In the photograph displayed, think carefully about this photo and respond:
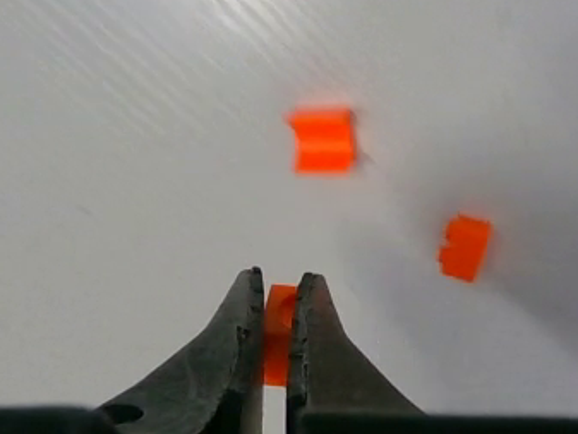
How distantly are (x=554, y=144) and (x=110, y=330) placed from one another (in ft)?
0.54

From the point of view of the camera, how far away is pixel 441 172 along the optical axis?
0.18 metres

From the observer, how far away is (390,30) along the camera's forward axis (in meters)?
0.17

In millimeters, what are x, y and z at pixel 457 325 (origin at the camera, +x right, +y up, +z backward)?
(50, -32, -200)

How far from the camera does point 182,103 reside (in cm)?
19.8

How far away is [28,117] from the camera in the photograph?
0.716ft

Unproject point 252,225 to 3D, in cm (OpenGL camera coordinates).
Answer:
(-1.1, -0.3, -20.8)

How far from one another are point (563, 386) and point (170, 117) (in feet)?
0.46

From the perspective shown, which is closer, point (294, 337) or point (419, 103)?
point (294, 337)

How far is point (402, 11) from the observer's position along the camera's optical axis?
0.17 metres

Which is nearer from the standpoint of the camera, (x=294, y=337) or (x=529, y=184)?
(x=294, y=337)

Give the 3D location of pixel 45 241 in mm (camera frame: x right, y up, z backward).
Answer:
(-85, -8, -239)

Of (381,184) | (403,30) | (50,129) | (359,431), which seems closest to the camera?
(359,431)

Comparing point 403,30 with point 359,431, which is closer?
point 359,431

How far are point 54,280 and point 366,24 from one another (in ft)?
0.48

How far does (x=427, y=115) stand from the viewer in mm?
176

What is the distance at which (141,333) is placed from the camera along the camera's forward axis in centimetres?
24.3

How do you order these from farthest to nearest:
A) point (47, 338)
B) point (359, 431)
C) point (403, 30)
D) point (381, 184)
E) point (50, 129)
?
point (47, 338) → point (50, 129) → point (381, 184) → point (403, 30) → point (359, 431)

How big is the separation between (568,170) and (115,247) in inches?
5.70

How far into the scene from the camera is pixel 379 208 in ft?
0.63

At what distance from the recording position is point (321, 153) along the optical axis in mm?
185

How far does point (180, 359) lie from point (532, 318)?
0.13m

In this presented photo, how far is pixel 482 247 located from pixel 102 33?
12.4 centimetres
